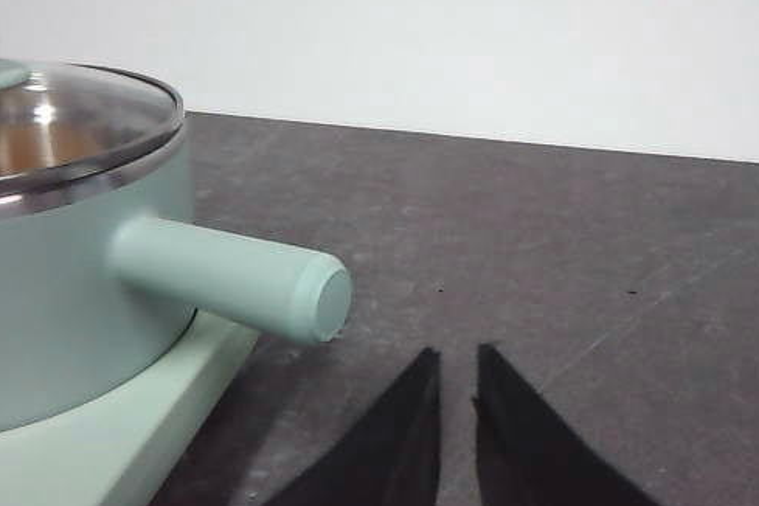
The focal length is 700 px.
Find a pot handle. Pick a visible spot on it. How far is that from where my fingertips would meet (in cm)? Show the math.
Where the fingertips would meet: at (461, 370), depth ≈ 12.3 cm
Pot handle: at (291, 291), depth ≈ 22.5 cm
Ahead = object depth - fingertip depth = 22.5 - 12.3 = 10.2 cm
Right of the fingertips ≈ -5.4 cm
Down from the fingertips ≈ -0.1 cm
Total distance = sqrt(ahead^2 + right^2 + down^2) = sqrt(10.2^2 + (-5.4)^2 + (-0.1)^2) = 11.5 cm
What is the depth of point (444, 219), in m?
0.556
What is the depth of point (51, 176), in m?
0.227
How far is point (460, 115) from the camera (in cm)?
74.8
